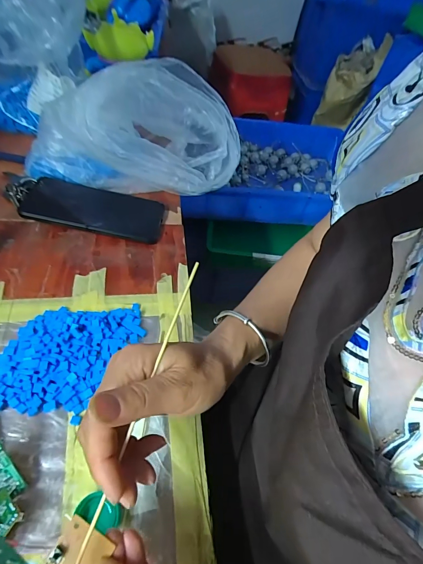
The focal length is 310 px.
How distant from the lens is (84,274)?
38.0 cm

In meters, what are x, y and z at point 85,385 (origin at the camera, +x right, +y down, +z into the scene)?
(-0.117, 0.096, 0.293)

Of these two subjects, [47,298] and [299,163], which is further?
[299,163]

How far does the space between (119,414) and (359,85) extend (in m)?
1.989

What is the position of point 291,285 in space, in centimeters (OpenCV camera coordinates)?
(8.1, 0.4, 31.9)

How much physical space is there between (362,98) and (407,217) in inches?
78.78

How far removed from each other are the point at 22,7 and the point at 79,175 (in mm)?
230

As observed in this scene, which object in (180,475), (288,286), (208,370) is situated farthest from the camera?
(288,286)

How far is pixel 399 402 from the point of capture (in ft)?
0.563

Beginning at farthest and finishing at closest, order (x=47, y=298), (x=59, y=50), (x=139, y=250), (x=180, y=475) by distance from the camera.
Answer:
1. (x=59, y=50)
2. (x=139, y=250)
3. (x=47, y=298)
4. (x=180, y=475)

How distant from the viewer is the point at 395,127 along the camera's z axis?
0.640 ft

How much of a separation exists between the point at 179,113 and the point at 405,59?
1661mm

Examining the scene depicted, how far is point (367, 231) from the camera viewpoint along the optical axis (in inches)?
7.38

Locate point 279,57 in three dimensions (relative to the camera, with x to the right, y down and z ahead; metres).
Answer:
(0.478, -1.586, 2.217)

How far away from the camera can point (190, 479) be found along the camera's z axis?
0.261 meters

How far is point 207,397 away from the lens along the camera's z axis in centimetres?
20.2

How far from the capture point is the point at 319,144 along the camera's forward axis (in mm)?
1228

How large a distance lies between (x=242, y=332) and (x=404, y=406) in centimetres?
12.2

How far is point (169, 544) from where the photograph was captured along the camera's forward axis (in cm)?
23.5

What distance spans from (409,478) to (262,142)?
47.99 inches

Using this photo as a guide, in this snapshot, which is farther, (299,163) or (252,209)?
(299,163)

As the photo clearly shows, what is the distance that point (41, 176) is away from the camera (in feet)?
1.482

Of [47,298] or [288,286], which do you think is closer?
[288,286]
